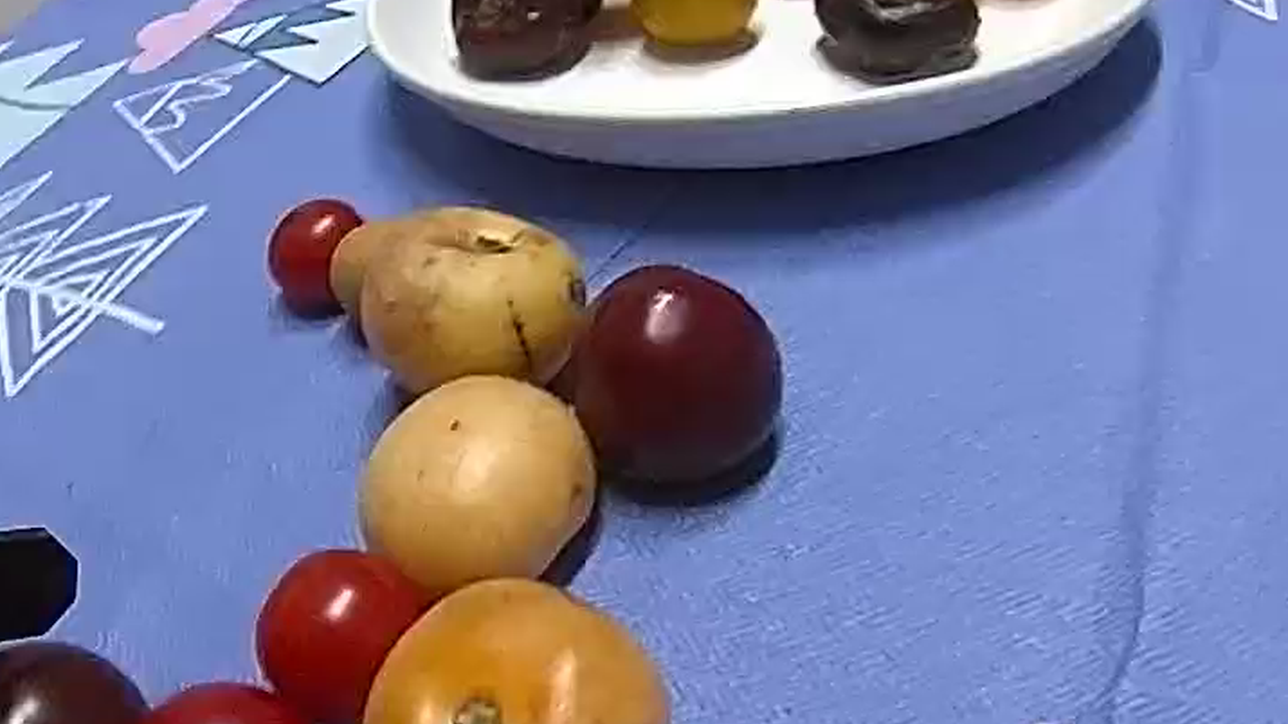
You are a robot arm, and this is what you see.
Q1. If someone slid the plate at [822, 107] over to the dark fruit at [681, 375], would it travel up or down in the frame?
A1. down

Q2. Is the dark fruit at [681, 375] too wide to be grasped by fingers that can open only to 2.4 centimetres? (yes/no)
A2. yes

